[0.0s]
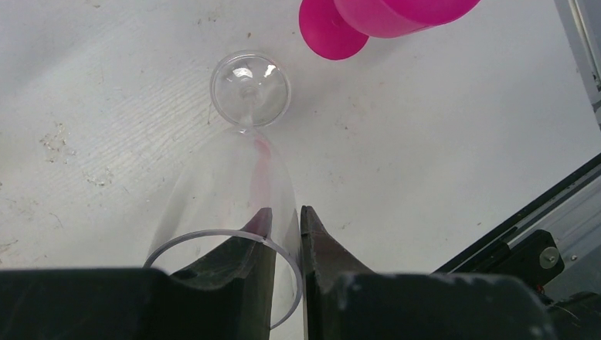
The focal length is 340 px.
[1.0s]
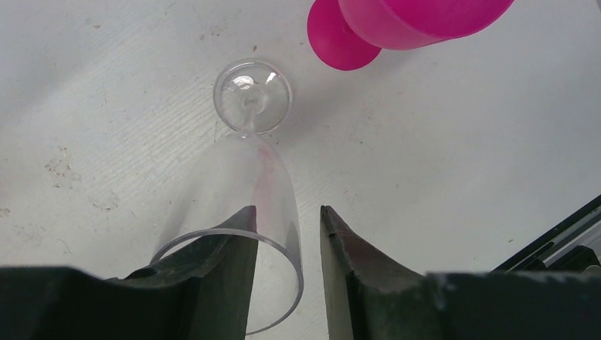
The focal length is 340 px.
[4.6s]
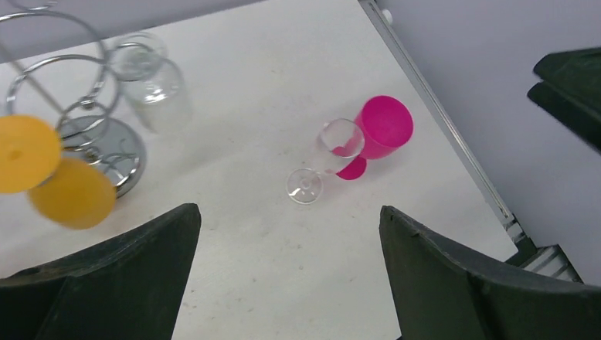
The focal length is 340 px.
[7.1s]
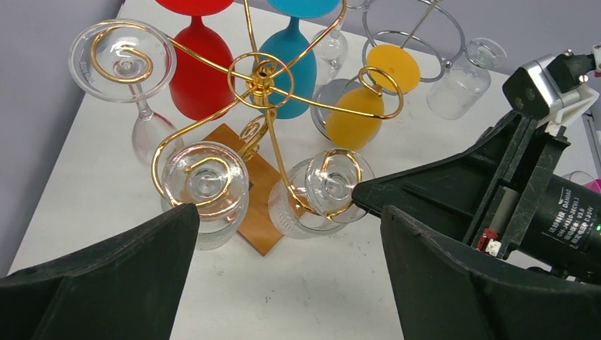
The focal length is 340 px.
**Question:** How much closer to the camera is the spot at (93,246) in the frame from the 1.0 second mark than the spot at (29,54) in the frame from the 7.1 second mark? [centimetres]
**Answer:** 14.3 cm

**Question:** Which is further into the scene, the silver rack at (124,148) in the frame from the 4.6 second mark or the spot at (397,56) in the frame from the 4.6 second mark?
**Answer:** the spot at (397,56) in the frame from the 4.6 second mark

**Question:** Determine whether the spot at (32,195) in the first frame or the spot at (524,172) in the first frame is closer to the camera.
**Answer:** the spot at (32,195) in the first frame

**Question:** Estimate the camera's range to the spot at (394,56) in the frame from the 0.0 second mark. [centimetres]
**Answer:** roughly 34.6 cm

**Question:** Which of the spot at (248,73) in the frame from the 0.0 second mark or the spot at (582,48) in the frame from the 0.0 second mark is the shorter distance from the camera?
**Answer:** the spot at (248,73) in the frame from the 0.0 second mark

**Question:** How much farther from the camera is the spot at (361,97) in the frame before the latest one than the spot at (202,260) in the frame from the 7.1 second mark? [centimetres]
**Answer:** 16.6 cm

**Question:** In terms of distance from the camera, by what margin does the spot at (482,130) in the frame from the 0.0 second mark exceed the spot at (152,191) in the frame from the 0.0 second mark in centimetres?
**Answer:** roughly 5.6 cm

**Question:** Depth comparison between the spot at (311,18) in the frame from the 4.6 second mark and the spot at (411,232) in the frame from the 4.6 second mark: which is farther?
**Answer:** the spot at (311,18) in the frame from the 4.6 second mark

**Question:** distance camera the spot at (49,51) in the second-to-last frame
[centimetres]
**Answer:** roughly 58.0 cm

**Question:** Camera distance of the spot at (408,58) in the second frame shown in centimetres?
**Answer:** roughly 31.8 cm

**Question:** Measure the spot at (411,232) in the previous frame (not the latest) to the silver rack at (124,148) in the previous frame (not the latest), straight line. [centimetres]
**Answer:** roughly 53.9 cm

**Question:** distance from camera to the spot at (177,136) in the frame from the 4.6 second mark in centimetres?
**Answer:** roughly 57.8 cm

